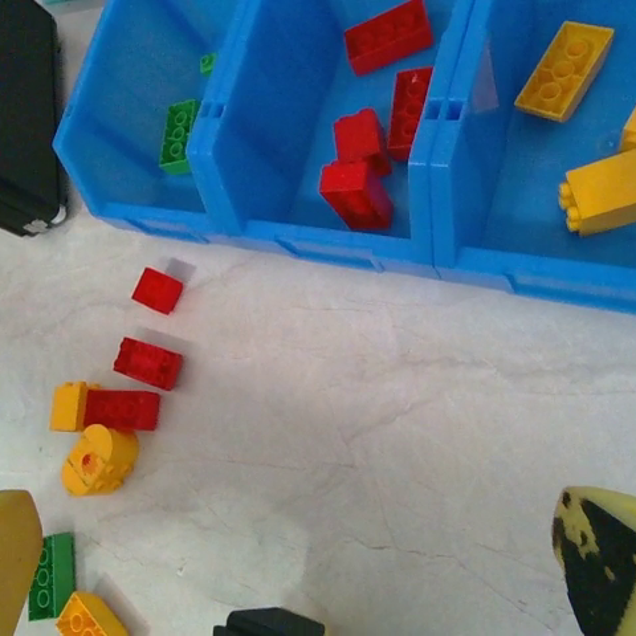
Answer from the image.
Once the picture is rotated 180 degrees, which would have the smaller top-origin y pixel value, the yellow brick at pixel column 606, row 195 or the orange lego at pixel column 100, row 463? The orange lego
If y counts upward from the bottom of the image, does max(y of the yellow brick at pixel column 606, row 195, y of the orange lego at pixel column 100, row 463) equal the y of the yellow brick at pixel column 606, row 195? Yes
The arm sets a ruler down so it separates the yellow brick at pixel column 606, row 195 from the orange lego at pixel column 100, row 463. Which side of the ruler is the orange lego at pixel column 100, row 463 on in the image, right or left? Left
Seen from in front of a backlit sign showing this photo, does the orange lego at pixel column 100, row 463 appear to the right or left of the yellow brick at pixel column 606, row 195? Left
